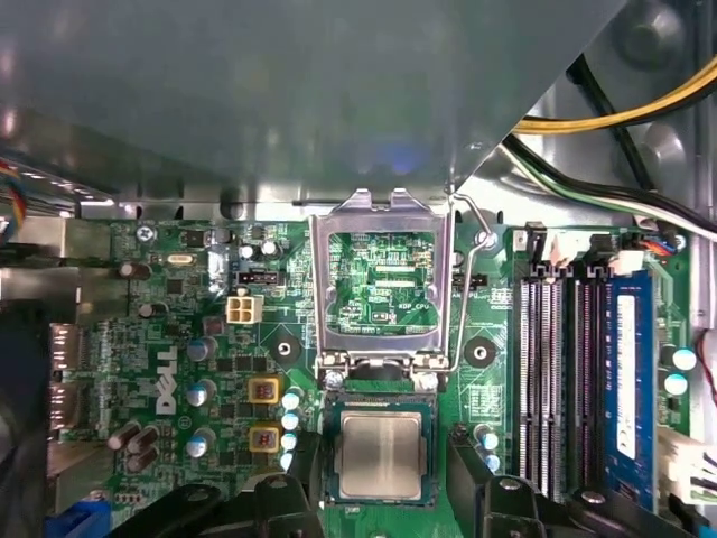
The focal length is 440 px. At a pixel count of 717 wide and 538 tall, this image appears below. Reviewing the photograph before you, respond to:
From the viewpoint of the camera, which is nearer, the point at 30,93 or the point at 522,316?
the point at 30,93

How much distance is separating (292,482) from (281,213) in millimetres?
103

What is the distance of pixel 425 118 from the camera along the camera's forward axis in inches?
3.47

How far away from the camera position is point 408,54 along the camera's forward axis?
0.064m

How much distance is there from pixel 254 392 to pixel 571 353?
12.0 centimetres

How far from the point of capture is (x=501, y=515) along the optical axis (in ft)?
0.309

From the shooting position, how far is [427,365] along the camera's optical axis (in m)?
0.168

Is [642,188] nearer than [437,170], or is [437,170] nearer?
[437,170]

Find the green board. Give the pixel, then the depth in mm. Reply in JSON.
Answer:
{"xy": [167, 325], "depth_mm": 173}

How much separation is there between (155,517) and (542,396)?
13.4 cm

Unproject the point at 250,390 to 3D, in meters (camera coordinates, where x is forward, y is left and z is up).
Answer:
(0.165, 0.040, -0.043)

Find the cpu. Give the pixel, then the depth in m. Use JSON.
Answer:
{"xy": [382, 452], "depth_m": 0.165}

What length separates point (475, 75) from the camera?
70 mm

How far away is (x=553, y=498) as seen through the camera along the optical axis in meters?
0.165

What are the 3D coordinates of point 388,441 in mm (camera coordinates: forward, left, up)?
(165, -11, -62)

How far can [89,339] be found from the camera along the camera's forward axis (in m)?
0.173

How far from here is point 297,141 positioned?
0.341ft

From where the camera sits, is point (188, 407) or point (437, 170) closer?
point (437, 170)

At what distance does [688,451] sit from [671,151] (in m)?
0.116
